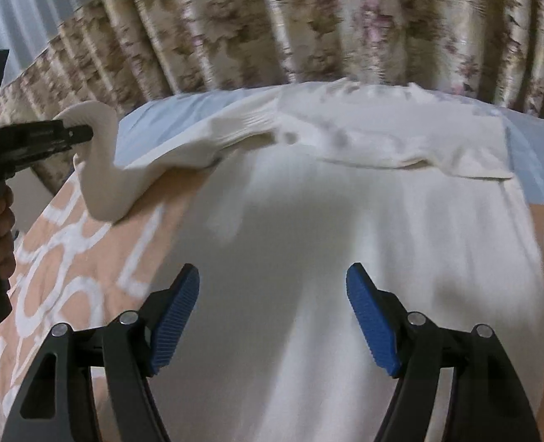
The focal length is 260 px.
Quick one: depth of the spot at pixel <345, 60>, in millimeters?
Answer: 560 mm
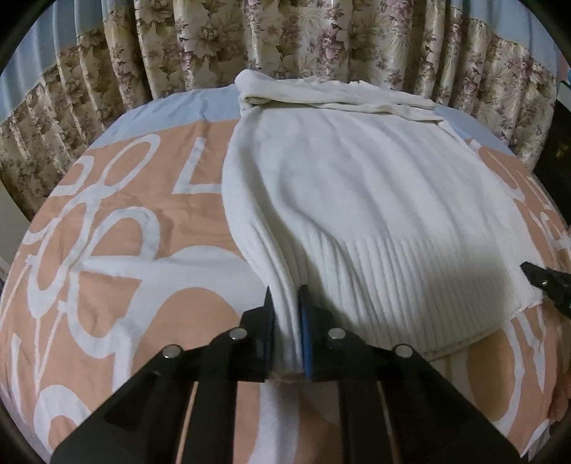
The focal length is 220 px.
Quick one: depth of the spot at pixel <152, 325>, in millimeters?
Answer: 112 mm
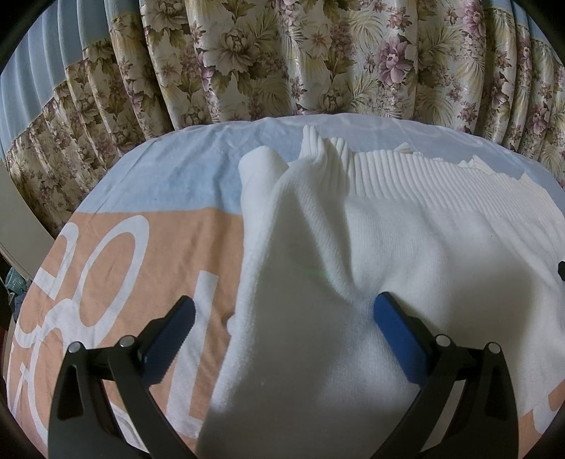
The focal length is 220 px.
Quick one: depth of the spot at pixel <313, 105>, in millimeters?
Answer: 478 mm
